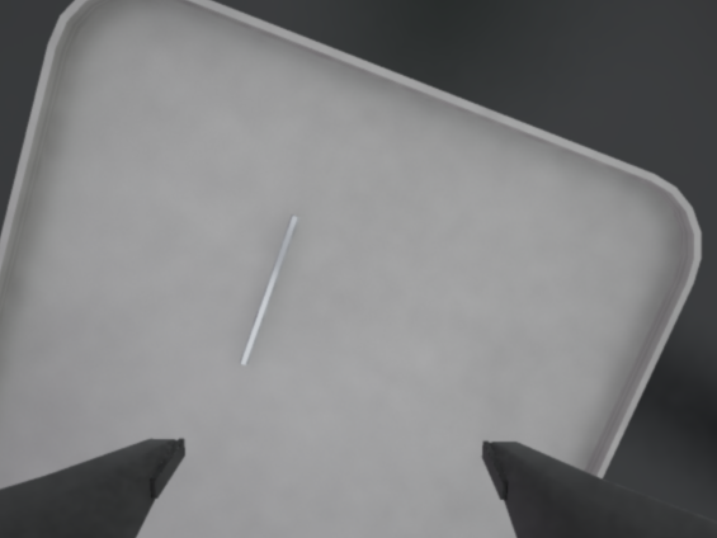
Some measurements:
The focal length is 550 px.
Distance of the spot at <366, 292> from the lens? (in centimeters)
24.0 cm.
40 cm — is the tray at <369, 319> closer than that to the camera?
Yes.
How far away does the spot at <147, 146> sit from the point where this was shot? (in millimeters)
229 mm.
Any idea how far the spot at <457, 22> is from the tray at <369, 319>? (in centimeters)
13.0 cm.
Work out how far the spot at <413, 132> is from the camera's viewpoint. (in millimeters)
229 mm.
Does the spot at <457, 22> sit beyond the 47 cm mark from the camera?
No.
